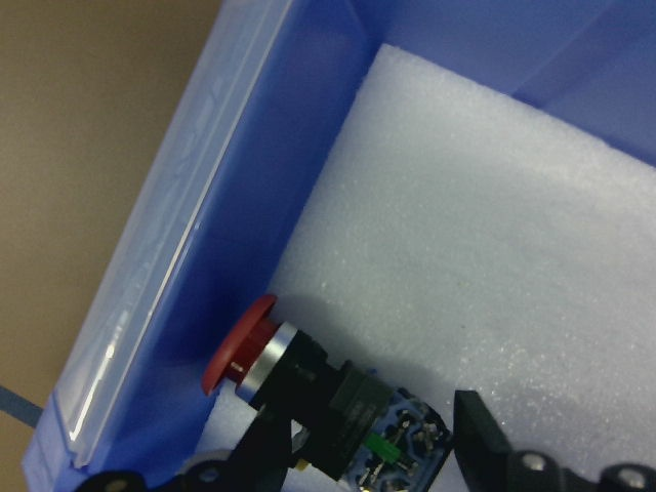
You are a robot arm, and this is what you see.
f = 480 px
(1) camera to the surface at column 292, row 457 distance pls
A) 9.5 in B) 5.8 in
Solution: B)
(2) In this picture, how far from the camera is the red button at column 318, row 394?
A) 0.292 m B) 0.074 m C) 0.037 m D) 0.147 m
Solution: D)
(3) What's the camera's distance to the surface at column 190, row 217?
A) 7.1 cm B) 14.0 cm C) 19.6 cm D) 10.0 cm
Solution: B)
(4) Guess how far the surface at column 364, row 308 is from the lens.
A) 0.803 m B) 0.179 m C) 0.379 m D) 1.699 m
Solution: B)
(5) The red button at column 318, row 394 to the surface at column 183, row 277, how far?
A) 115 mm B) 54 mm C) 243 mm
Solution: B)
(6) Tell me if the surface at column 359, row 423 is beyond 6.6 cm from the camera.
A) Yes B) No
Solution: A)
